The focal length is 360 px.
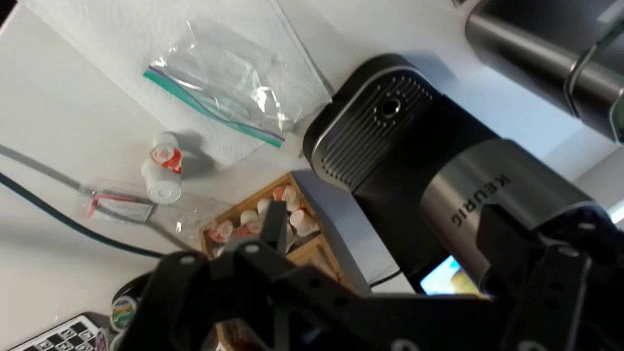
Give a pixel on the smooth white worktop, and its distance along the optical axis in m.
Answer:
(53, 112), 0.366 m

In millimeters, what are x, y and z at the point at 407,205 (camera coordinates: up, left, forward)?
(-38, -124, 477)

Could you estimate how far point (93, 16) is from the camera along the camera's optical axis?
32.5 centimetres

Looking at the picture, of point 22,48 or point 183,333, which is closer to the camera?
point 183,333

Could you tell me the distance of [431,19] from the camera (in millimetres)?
456

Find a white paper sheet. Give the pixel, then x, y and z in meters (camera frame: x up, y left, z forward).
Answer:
(107, 38), at (0.131, 0.196, 0.339)

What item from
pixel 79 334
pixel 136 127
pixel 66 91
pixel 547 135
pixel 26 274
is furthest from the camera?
pixel 547 135

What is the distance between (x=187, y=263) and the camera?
0.104 metres

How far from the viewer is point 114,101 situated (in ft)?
1.248

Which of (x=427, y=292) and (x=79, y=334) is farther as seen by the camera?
(x=79, y=334)

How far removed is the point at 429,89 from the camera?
18.82 inches

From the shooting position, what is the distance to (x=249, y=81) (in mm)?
417

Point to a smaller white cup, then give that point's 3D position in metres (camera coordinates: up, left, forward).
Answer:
(165, 142), at (0.040, 0.172, 0.412)

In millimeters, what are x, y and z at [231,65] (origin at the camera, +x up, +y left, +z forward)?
(124, 93, 398)

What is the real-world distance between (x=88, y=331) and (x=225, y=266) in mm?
616

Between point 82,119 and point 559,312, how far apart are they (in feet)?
1.427

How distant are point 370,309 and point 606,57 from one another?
0.398m

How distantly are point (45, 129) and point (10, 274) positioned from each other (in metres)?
0.240

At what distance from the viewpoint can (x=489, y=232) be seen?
14.9 centimetres

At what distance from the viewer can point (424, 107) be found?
19.58 inches
